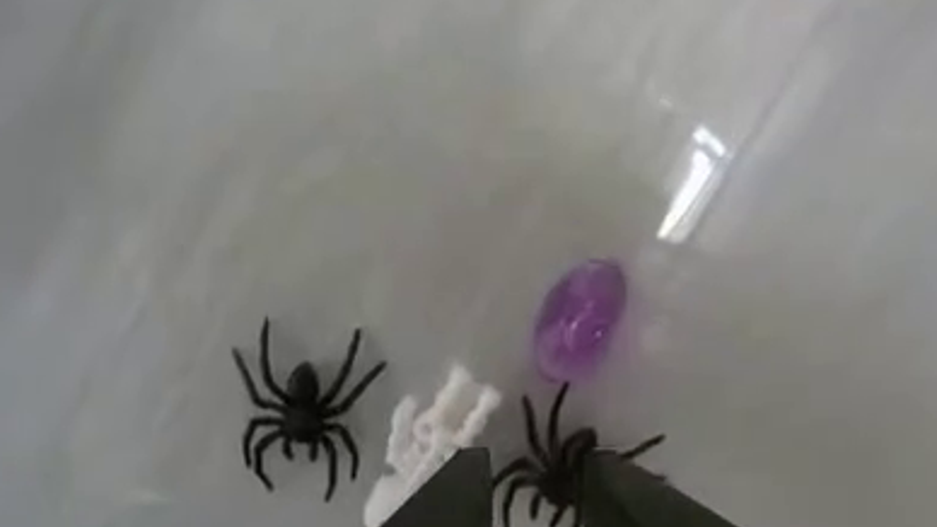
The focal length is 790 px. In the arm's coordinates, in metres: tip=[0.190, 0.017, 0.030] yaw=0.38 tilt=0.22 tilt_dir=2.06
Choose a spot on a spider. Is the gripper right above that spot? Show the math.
Spider: pixel (303, 409)
Where the gripper would land: (527, 420)
Error right in the picture ≈ -0.043 m
Error up in the picture ≈ 0.003 m
Picture right, in the arm's axes = (cos(yaw), sin(yaw)) = (cos(0.38), sin(0.38)) = (0.929, 0.371)
Picture up, in the arm's axes = (-sin(yaw), cos(yaw)) = (-0.371, 0.929)
Move = error right × picture right + error up × picture up = -0.043 × (0.929, 0.371) + 0.003 × (-0.371, 0.929) = (-0.041, -0.013) m
Goal = tip + move = (0.190, 0.017) + (-0.041, -0.013) = (0.149, 0.004) m
Length of the move = √((-0.041)² + (-0.013)²) = 0.043 m
Lined up (within 0.02 m)? 0.043 ≥ 0.02, so no
